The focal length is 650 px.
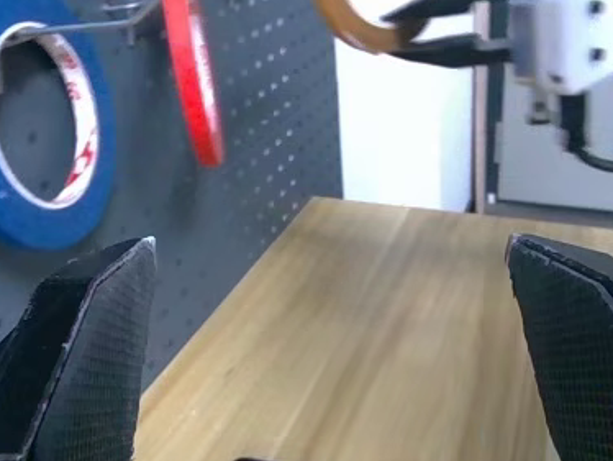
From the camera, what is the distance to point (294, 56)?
556 millimetres

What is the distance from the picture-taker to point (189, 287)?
45.0 cm

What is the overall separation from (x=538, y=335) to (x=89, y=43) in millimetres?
270

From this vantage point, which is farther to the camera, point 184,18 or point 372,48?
point 372,48

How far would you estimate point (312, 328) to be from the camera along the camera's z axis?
456 millimetres

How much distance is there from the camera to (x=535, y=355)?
0.101 metres

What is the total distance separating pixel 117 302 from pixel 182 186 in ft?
1.131

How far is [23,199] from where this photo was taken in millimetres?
257

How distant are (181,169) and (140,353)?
331 millimetres

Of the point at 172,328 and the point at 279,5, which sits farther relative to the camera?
the point at 279,5

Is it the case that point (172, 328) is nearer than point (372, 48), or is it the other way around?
point (372, 48)

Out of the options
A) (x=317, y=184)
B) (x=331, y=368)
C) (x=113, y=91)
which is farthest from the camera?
(x=317, y=184)

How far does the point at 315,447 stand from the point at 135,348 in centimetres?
28.7

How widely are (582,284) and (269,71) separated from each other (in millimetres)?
458

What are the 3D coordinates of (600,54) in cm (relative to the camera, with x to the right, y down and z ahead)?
(12.9, -7.8, 28.6)

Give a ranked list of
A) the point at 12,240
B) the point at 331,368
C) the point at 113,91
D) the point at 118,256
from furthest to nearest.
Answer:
the point at 331,368
the point at 113,91
the point at 12,240
the point at 118,256

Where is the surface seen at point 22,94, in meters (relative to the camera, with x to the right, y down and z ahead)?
(-0.127, -0.061, 0.279)

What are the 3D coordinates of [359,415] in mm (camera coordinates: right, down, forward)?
(30, 107, 379)

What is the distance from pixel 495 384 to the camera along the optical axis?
396mm

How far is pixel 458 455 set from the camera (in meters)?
0.350

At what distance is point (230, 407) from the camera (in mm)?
391

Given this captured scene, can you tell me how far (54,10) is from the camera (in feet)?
0.921
